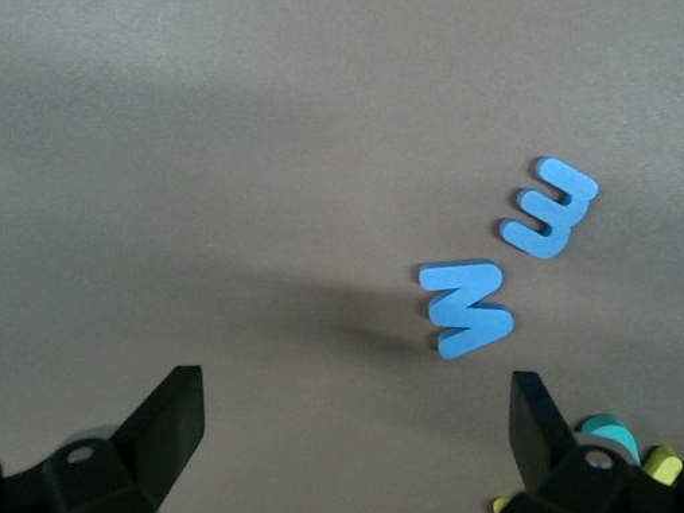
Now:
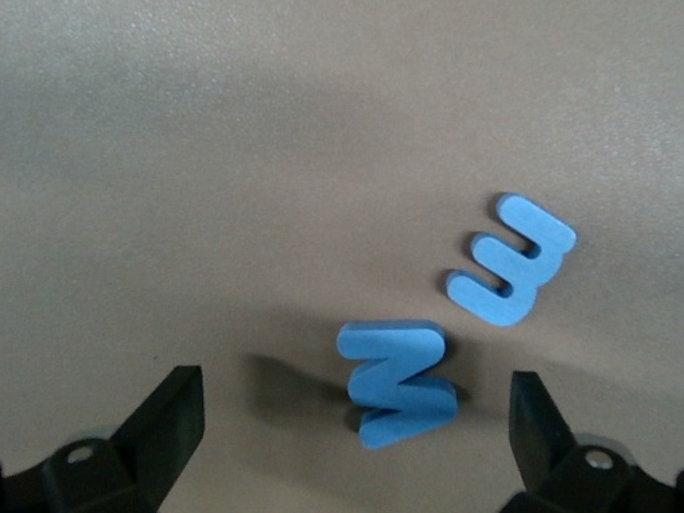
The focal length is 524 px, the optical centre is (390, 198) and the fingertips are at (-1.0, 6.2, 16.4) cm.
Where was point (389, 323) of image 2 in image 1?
[458, 262]
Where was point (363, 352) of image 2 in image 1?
[441, 285]
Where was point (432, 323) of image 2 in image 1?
[491, 260]
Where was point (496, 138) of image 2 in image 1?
[531, 115]
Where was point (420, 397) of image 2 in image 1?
[484, 317]
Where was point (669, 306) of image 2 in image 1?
[672, 238]
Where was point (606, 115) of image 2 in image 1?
[616, 93]
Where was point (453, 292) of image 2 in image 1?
[506, 235]
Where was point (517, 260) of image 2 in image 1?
[554, 207]
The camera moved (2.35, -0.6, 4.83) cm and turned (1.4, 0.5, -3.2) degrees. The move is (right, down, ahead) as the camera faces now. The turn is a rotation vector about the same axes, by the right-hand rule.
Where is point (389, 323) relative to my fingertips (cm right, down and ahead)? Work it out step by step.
In image 1: (458, 262)
Lens distortion: small
Without the rotation = (458, 262) rotated by (-1.4, -0.5, 3.2) degrees = (450, 279)
Shift in x = 450 - 389 = 61 px
Pixels from centre = 450 - 390 = 60 px
Depth = (focal length * move right - pixels from centre * move ahead) / shift = (524 * 2.35 - 60 * 4.83) / 61 = (1231.4 - 289.8) / 61 = 941.6 / 61 = 15.4 cm
Right of the camera = (x - centre x) * depth / focal length = (389 - 390) * 15.4 / 524 = 0.0 cm
Down from the camera = (y - centre y) * depth / focal length = (323 - 198) * 15.4 / 524 = 3.7 cm
Offset = (right, down, depth) - fingertips = (0.0, 3.7, 15.4) - (-1.0, 6.2, 16.4) = (1.0, -2.5, -1.0) cm
Would closing now pinch that exact spot? no
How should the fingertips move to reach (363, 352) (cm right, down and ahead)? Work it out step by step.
In image 1: (441, 285)
Lens distortion: small
Without the rotation = (441, 285) rotated by (-1.4, -0.5, 3.2) degrees = (431, 301)
Shift in x = 431 - 363 = 68 px
Pixels from centre = 431 - 390 = 41 px
Depth = (focal length * move right - pixels from centre * move ahead) / shift = (524 * 2.35 - 41 * 4.83) / 68 = (1231.4 - 198.03) / 68 = 1033.37 / 68 = 15.2 cm
Right of the camera = (x - centre x) * depth / focal length = (363 - 390) * 15.2 / 524 = -0.8 cm
Down from the camera = (y - centre y) * depth / focal length = (352 - 198) * 15.2 / 524 = 4.5 cm
Offset = (right, down, depth) - fingertips = (-0.8, 4.5, 15.2) - (-1.0, 6.2, 16.4) = (0.2, -1.7, -1.2) cm
Would closing now pinch that exact spot? no
